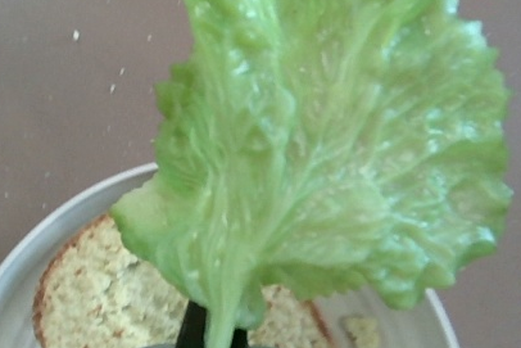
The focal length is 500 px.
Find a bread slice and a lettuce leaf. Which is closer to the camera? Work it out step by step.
Bread slice: at (103, 303), depth ≈ 19.9 cm
Lettuce leaf: at (331, 152), depth ≈ 12.2 cm
Depths: 12.2 < 19.9
Answer: lettuce leaf
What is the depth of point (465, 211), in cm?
12.6
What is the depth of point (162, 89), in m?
0.126
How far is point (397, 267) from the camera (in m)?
0.127
